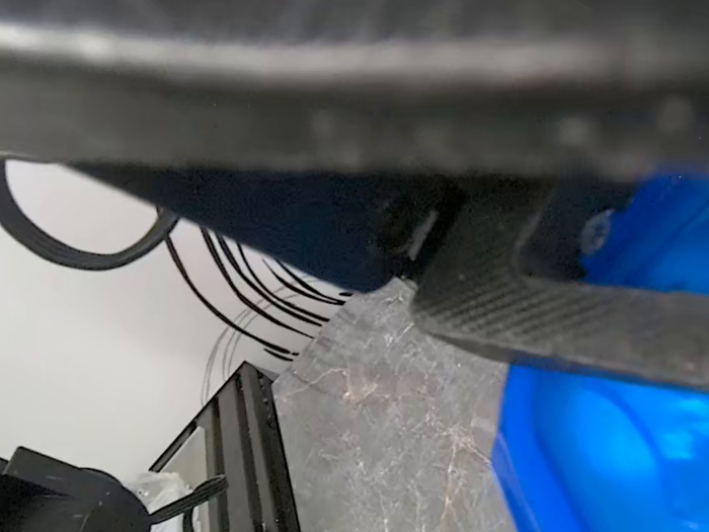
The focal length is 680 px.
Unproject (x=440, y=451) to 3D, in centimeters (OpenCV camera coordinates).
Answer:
(4.8, 9.3, 35.4)

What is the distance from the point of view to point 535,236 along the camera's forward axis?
9.1cm

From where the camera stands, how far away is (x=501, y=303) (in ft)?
0.298

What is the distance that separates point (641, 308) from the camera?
2.94 inches

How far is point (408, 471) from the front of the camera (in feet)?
1.188

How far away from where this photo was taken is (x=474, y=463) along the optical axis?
0.327 m

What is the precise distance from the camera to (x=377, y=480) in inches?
14.93

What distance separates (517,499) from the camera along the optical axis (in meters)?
0.101

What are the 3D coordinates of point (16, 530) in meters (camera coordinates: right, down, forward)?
(-0.135, 0.103, 0.300)

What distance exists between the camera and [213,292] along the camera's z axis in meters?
0.626

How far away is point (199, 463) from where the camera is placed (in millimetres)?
578

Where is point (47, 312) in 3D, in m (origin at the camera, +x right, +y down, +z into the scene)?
(-0.243, 0.040, 0.609)
